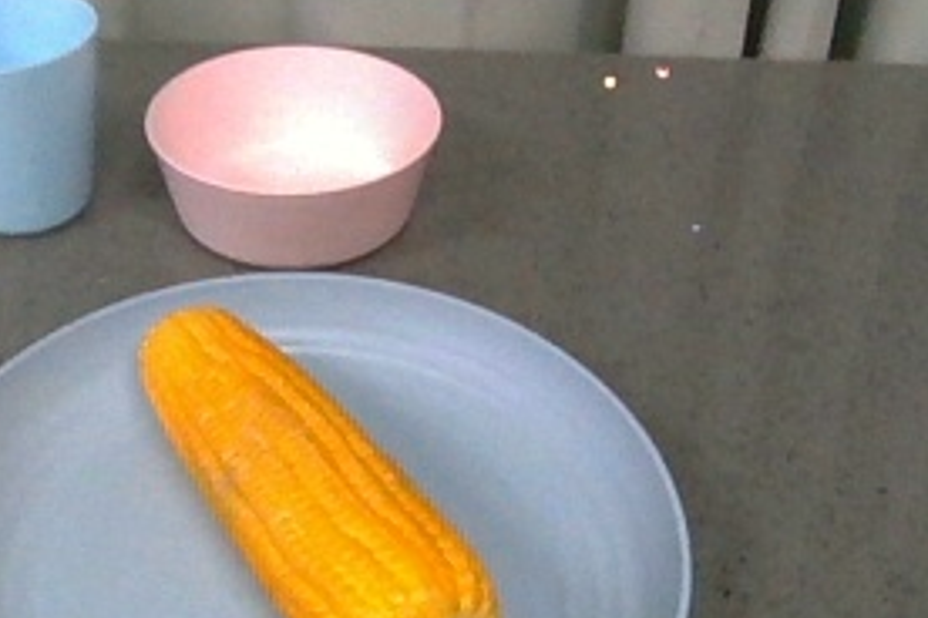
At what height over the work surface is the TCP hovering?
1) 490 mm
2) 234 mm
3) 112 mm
2
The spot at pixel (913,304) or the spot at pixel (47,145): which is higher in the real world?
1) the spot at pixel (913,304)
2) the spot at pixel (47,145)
2
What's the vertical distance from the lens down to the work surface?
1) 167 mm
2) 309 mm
2
